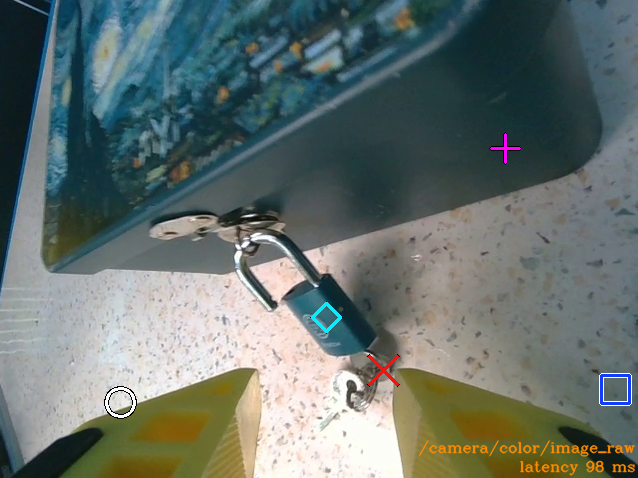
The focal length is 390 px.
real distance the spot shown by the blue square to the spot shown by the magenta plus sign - 6.1cm
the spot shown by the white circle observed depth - 25.7cm
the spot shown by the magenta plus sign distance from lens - 7.7cm
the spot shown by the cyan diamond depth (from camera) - 11.7cm
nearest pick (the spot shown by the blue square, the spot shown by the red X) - the spot shown by the blue square
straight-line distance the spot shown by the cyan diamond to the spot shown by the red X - 2.9cm
